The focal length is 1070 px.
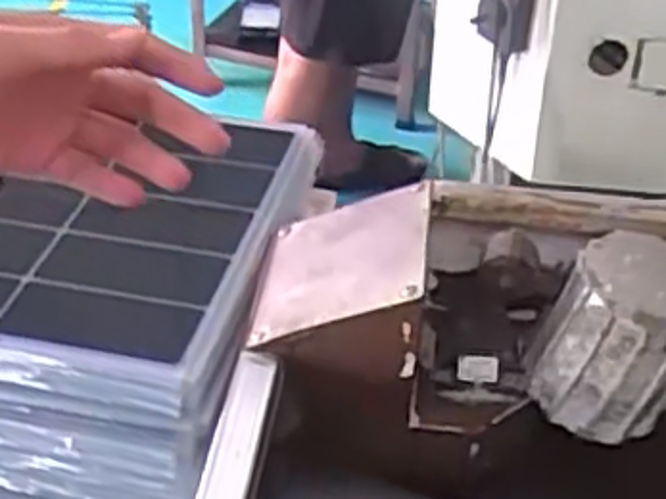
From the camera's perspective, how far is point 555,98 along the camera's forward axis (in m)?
1.439

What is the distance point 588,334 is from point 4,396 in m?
0.403

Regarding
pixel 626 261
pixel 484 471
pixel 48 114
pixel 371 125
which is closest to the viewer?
pixel 48 114

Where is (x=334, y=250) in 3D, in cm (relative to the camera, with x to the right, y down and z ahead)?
(0.1, 0.1, 79.1)

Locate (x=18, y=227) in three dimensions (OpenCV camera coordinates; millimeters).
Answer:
(-246, -17, 837)

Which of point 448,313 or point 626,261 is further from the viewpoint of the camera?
point 448,313

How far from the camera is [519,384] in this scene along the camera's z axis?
780mm

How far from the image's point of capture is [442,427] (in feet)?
2.503

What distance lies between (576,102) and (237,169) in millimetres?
684

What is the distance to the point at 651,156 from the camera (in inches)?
56.32

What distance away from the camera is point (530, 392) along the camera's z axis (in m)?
0.771

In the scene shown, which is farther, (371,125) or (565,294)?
(371,125)

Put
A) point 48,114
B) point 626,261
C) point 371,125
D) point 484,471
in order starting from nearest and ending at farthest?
point 48,114 < point 626,261 < point 484,471 < point 371,125

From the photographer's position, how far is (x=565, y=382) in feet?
2.426

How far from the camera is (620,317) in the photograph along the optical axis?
26.98 inches

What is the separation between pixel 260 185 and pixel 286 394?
0.195 meters

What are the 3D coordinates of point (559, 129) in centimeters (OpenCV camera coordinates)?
(30.7, -16.3, 145.6)

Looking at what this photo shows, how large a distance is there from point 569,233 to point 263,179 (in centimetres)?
25.7

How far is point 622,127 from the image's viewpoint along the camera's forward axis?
1420 mm

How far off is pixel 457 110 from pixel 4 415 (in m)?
1.000

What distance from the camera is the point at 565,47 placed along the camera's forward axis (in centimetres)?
137.4

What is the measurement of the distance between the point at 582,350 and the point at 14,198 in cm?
44.7

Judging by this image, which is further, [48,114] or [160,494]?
[160,494]
